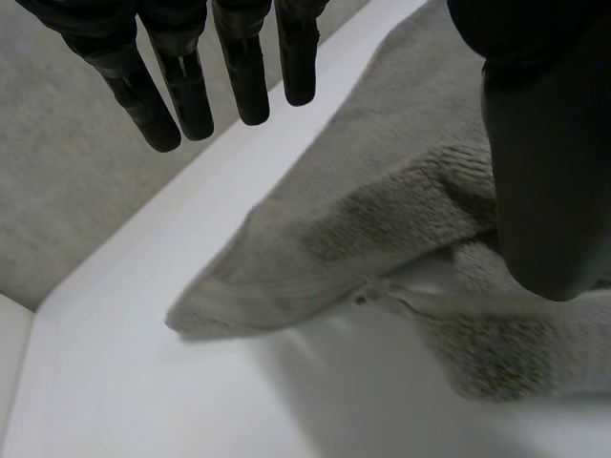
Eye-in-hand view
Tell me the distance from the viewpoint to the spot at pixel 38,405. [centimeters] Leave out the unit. 39.3
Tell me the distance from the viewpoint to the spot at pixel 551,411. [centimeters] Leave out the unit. 14.6
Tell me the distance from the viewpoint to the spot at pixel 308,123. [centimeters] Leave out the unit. 50.6
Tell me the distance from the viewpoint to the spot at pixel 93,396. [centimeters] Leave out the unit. 33.8
